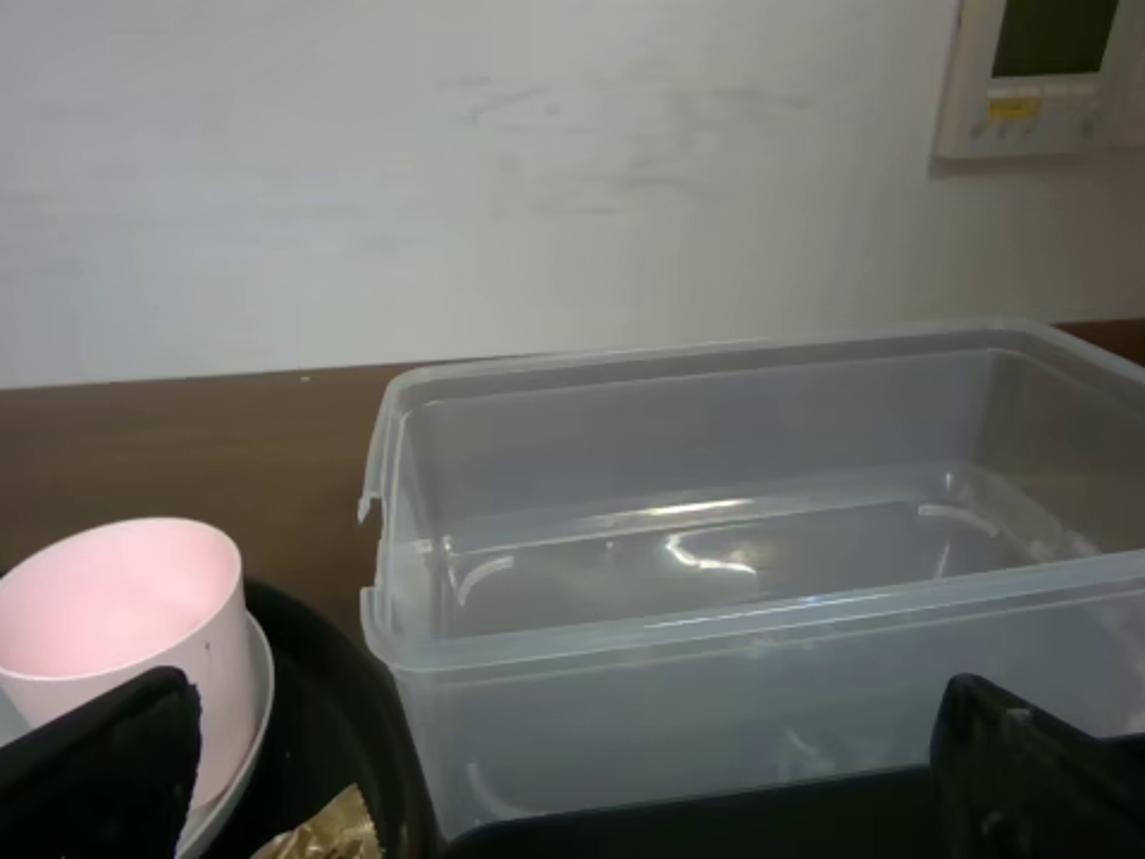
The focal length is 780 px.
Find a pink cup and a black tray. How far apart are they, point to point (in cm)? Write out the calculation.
Pink cup: at (120, 604), depth ~ 27.3 cm
Black tray: at (337, 736), depth ~ 29.6 cm
Difference across the image ~ 9.0 cm
Depth difference = 29.6 - 27.3 = 2.3 cm
Distance = sqrt(difference across the image**2 + depth difference**2) = sqrt(9.0**2 + 2.3**2) = 9.3 cm
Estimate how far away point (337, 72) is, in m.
0.53
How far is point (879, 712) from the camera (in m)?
0.24
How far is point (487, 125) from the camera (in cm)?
55.1
